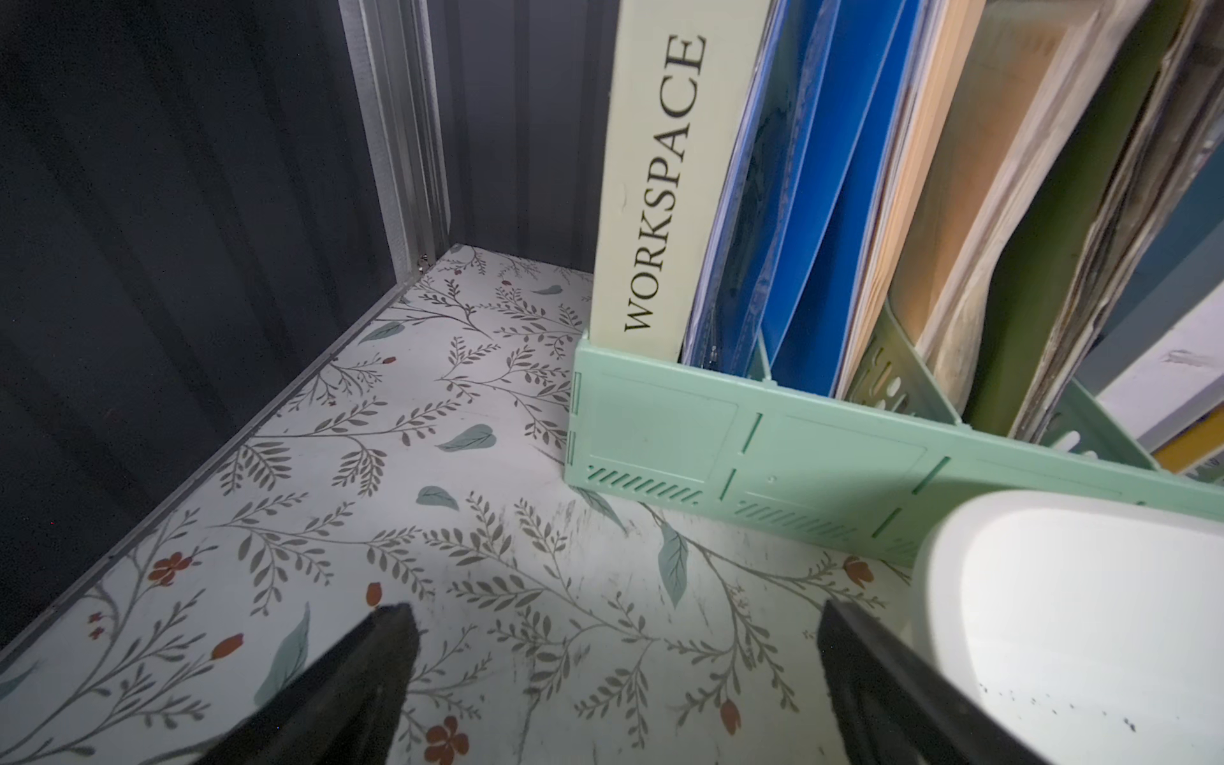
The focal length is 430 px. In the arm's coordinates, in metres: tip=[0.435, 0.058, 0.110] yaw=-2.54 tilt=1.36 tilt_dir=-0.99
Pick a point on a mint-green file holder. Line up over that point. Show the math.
Mint-green file holder: pixel (848, 476)
Going straight down, the gripper lands at: (578, 753)
Offset right in the picture ≈ 0.115 m
Offset up in the picture ≈ 0.086 m
Picture right, in the arm's axes = (cos(yaw), sin(yaw)) = (cos(-2.54), sin(-2.54)) = (-0.824, -0.566)
Picture up, in the arm's axes = (-sin(yaw), cos(yaw)) = (0.566, -0.824)
Move = offset right * picture right + offset up * picture up = 0.115 * (-0.824, -0.566) + 0.086 * (0.566, -0.824) = (-0.046, -0.136) m
New position = tip + move = (0.435, 0.058) + (-0.046, -0.136) = (0.389, -0.078) m
Length of the move = sqrt((-0.046)^2 + (-0.136)^2) = 0.144 m
Lined up before moving (within 0.02 m)? 0.144 >= 0.02, so no
